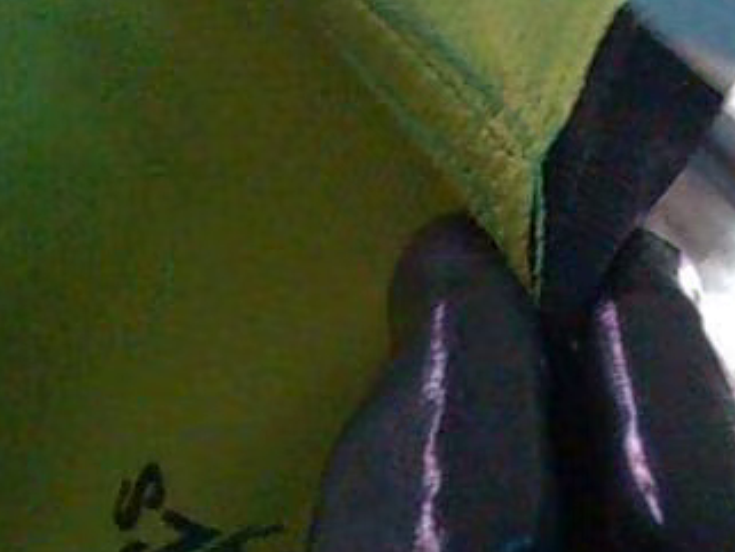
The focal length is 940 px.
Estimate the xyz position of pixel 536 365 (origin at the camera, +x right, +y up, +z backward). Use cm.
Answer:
(1.2, -0.6, -6.5)

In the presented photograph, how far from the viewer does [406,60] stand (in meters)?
0.085

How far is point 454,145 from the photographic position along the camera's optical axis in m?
0.082

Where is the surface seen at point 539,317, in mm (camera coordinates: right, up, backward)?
(13, -3, -71)

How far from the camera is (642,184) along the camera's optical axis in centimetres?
7.6

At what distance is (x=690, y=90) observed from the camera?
8.0 cm

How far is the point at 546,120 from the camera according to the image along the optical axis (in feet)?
0.254

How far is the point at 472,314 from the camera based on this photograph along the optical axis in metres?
0.068

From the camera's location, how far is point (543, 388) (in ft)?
0.211

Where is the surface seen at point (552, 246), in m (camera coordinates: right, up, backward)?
(0.015, 0.002, -0.074)

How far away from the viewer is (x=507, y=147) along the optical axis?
7.8 cm

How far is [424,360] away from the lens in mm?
66
